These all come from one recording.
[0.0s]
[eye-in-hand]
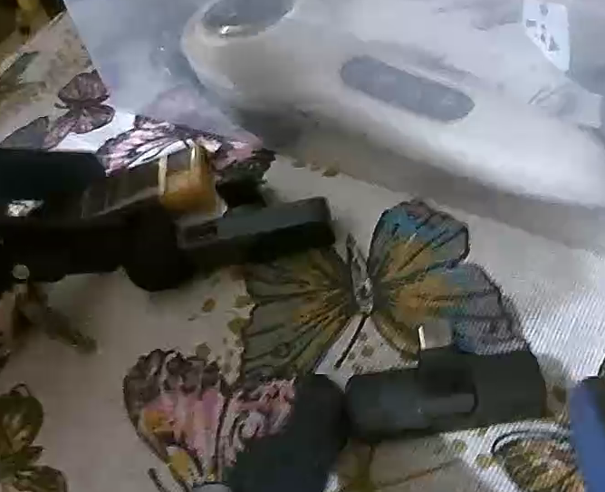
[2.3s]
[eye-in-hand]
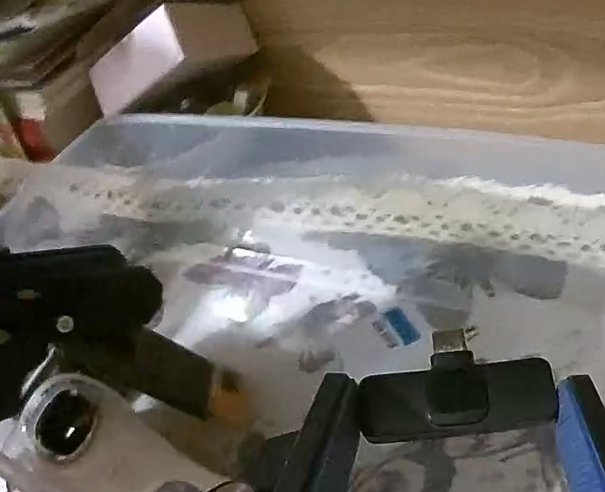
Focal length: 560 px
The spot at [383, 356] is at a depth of 159 mm.
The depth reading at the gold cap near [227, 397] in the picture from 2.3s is 204 mm.
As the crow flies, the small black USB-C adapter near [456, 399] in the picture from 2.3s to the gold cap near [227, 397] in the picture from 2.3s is 110 mm.
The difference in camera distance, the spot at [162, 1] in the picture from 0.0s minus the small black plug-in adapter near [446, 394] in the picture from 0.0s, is 38 mm.
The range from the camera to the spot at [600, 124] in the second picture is 263 mm.
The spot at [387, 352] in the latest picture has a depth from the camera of 159 mm.
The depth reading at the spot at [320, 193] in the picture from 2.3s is 274 mm.
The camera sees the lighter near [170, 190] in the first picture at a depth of 154 mm.
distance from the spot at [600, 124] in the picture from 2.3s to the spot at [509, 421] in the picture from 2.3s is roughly 216 mm
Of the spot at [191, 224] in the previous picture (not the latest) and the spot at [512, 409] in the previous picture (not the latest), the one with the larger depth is the spot at [191, 224] in the previous picture (not the latest).
